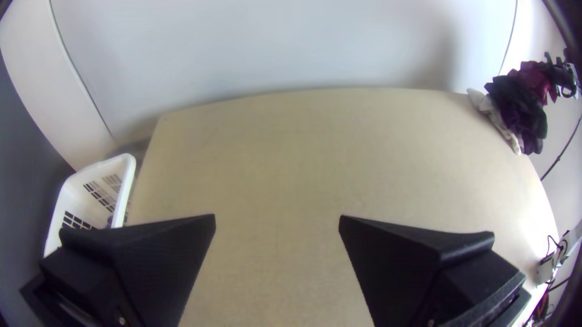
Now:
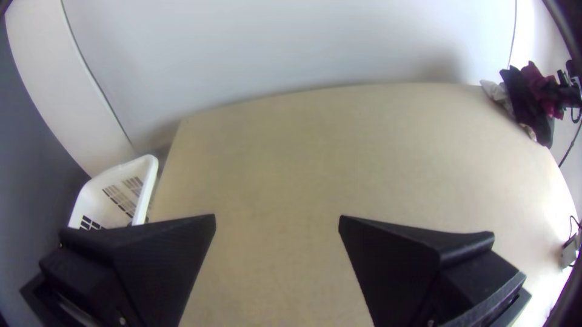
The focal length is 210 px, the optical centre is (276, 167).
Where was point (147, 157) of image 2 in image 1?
[124, 156]
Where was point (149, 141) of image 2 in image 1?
[129, 134]
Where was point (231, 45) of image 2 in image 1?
[213, 41]
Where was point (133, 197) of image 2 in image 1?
[113, 193]
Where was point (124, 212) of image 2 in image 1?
[105, 207]
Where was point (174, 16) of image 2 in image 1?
[156, 10]
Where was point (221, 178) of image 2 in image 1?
[196, 181]
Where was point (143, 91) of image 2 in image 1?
[124, 84]
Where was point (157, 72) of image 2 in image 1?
[138, 66]
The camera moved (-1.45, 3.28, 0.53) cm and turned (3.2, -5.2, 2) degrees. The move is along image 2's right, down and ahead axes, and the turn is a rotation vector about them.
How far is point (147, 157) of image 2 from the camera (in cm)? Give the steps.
Match in image 1: (124, 156)
Lens distortion: too large to triangulate
Depth ~ 43.3 cm
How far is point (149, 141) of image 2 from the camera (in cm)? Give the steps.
Match in image 1: (129, 134)
Lens distortion: too large to triangulate
Depth ~ 75.0 cm
